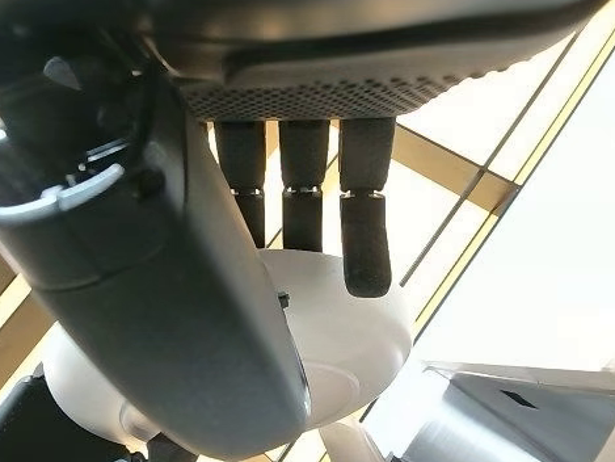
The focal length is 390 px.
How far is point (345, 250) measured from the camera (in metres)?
0.146

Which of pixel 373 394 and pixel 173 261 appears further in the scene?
pixel 373 394

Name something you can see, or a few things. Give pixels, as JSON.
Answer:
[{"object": "plate", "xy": [361, 360]}]

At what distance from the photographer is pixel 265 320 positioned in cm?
7.1

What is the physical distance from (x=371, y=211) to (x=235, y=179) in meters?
0.050

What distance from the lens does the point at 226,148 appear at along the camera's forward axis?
12.8cm

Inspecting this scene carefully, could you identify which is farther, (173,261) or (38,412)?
(38,412)

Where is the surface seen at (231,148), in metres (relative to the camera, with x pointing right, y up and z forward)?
(-0.025, 0.026, 0.128)

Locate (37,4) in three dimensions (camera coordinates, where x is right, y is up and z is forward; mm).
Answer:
(-30, 25, 43)

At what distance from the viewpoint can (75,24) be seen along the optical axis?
4.6 centimetres

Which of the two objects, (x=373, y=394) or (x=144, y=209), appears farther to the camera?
(x=373, y=394)

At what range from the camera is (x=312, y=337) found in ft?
0.489

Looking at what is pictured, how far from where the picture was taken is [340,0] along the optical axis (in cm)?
4.9

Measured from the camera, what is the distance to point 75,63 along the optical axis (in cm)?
4.8

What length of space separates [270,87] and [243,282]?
3.2 cm

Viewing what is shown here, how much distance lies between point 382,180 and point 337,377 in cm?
8.1

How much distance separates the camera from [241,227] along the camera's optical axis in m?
0.069
